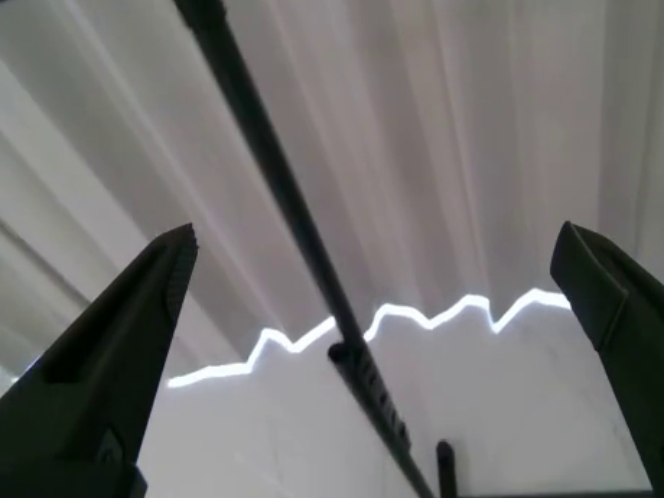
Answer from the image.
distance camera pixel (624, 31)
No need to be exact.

72 cm

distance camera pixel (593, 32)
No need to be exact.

72 cm

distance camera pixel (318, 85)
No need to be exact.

78 cm

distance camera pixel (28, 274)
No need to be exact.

116 cm

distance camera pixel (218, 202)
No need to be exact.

98 cm

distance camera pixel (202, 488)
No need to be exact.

113 cm

